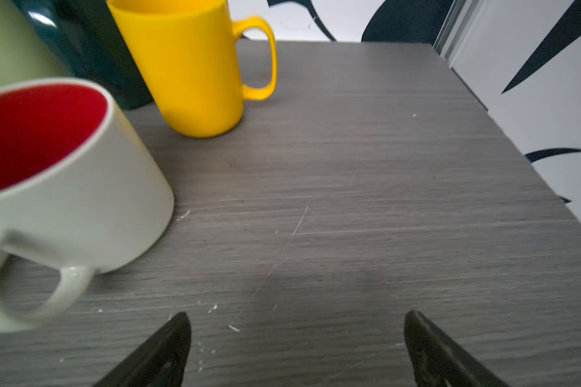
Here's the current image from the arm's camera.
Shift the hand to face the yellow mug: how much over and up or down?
Left by 8.1 centimetres, then up by 11.2 centimetres.

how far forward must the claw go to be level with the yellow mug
About 11.0 centimetres.

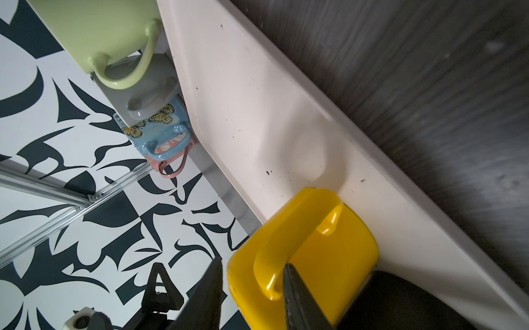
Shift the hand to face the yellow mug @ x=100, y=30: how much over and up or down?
Left by 15.3 centimetres, then up by 11.9 centimetres.

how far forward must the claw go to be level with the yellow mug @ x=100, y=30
About 15.4 centimetres.

